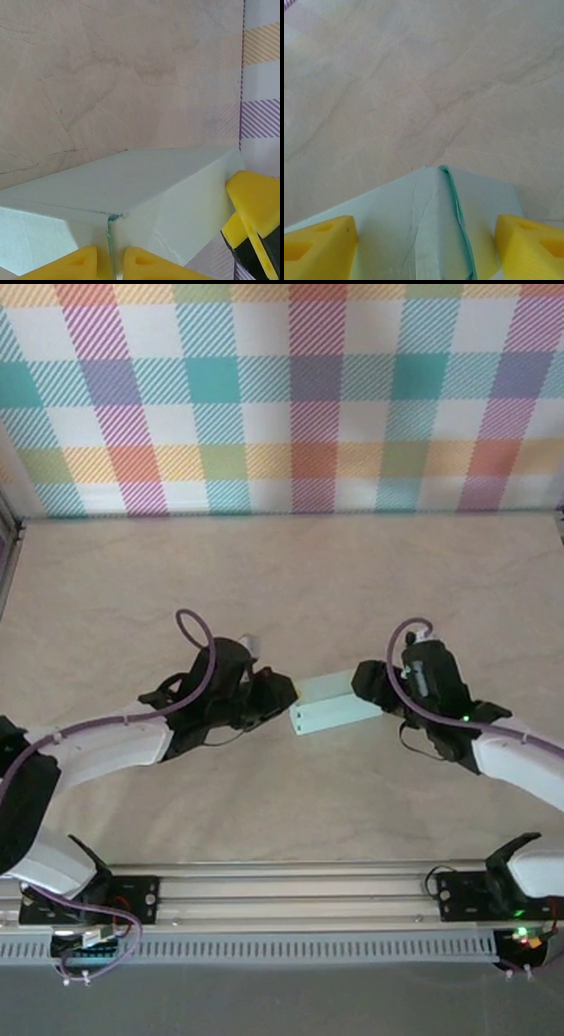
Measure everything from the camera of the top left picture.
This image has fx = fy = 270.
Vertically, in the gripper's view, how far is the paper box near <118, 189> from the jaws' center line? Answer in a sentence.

Aligning the fingers with the paper box near <118, 189>, as seen in the wrist camera, takes a vertical move of 0.3 in up.

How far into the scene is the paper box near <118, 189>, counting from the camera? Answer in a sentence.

The distance from the camera to the paper box near <118, 189> comes out to 4.7 in.

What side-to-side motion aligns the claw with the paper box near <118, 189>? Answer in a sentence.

Centering the tool tip on the paper box near <118, 189> calls for a sideways translation of 0.2 in right.

